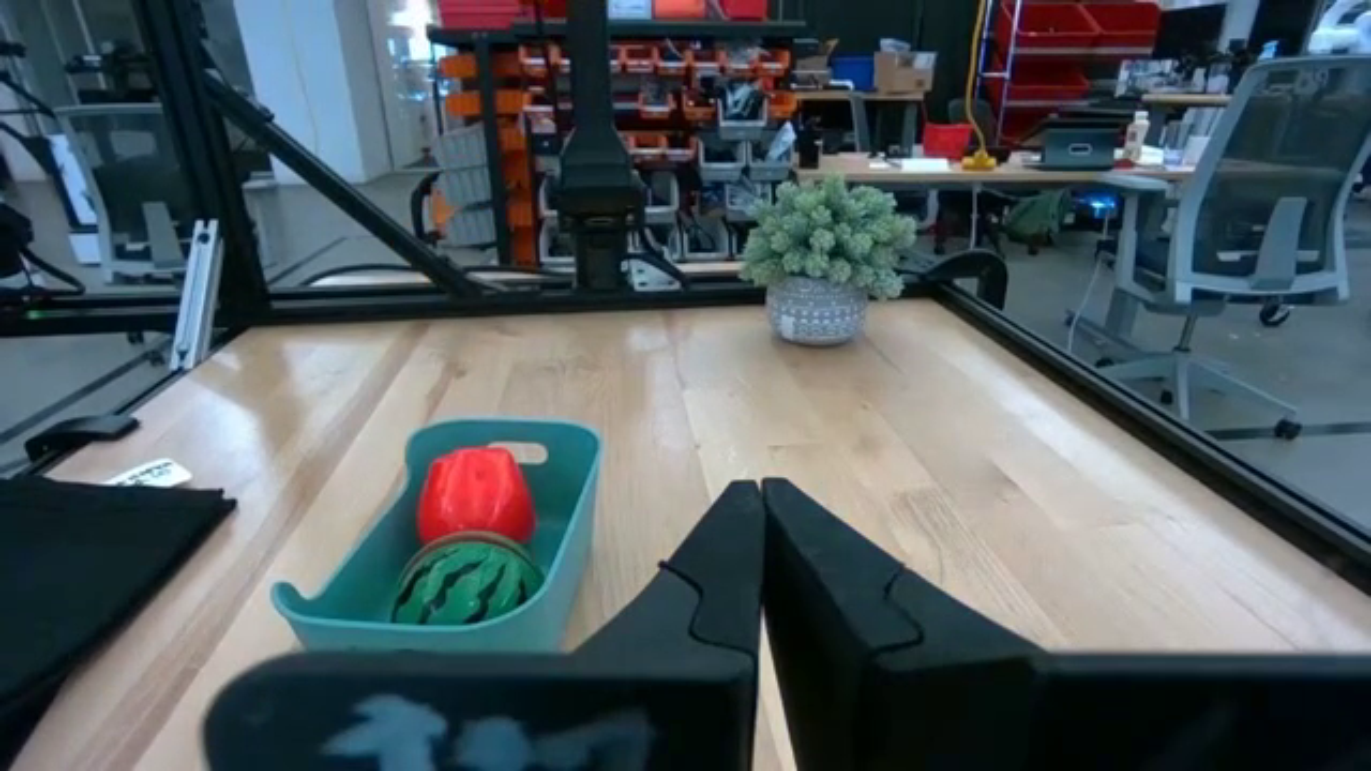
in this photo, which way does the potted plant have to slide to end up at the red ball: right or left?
left
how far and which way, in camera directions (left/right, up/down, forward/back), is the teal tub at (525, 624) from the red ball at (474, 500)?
right: 4.4cm, down: 2.9cm and back: 8.6cm
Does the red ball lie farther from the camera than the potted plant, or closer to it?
closer
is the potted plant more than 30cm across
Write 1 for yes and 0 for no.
0
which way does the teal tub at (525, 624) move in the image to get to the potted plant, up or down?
up
